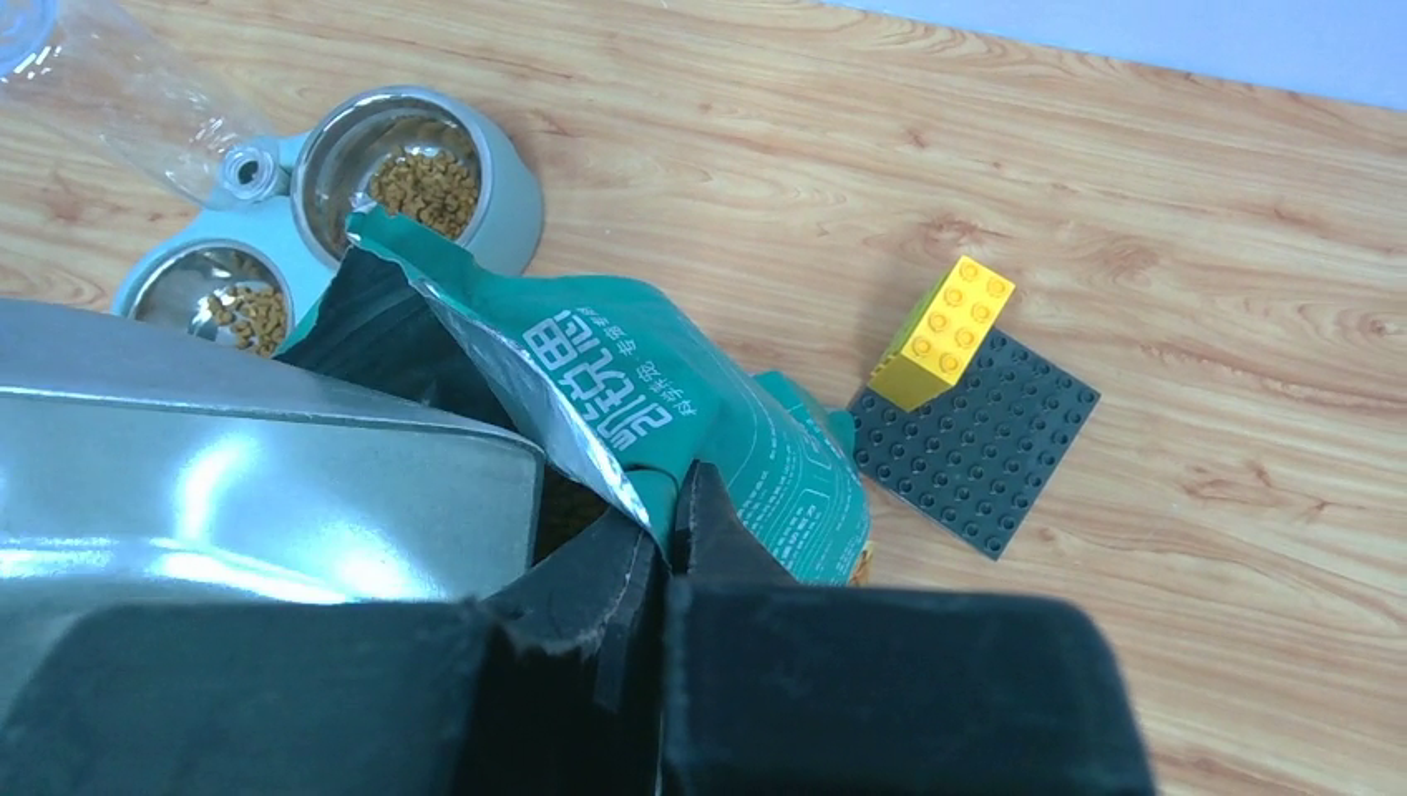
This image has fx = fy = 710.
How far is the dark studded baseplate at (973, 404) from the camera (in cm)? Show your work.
Actual size ≈ 12.6 cm
Edges: (911, 503), (1014, 341)
Size in pixels = √((1014 − 911)² + (503 − 341)²) = 192 px
Depth = focal length × actual size ÷ size in pixels = 710 × 12.6 ÷ 192 = 46.6 cm
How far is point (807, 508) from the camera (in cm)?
17.6
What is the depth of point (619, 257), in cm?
49.6
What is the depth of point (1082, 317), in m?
0.471
